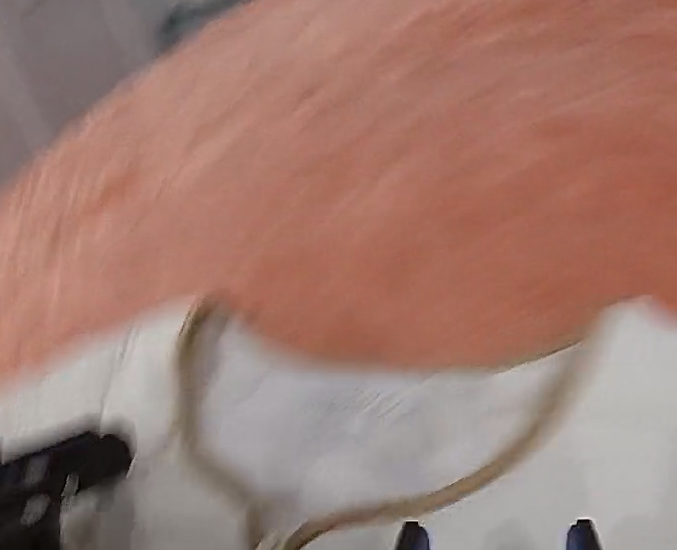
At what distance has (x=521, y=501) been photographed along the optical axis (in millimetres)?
141

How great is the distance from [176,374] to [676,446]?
18.1 cm

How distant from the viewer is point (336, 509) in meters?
0.166

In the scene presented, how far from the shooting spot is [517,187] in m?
0.295

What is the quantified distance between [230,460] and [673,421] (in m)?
0.140

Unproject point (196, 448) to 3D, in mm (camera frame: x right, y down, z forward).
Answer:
(-52, 58, 204)

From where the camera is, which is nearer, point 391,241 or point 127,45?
point 391,241

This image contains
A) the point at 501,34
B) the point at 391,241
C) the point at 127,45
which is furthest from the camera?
the point at 127,45

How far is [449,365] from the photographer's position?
0.719 feet

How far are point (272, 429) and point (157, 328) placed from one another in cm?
7.6

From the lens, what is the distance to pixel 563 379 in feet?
0.552

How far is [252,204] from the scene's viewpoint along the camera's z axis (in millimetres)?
376

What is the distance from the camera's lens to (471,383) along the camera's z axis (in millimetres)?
193

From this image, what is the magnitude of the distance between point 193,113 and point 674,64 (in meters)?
0.435

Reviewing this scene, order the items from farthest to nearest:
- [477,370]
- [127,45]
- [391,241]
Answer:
[127,45], [391,241], [477,370]

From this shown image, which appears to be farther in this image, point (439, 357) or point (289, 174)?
point (289, 174)

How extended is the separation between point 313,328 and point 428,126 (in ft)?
0.603

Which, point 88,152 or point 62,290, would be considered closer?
point 62,290

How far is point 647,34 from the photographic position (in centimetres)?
43.2

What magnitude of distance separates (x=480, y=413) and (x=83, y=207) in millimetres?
428

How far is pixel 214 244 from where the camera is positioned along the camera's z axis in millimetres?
353

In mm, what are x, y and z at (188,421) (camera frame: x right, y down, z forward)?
(-57, 52, 215)

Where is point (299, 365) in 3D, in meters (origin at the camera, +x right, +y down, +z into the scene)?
(-0.015, 0.035, 0.235)
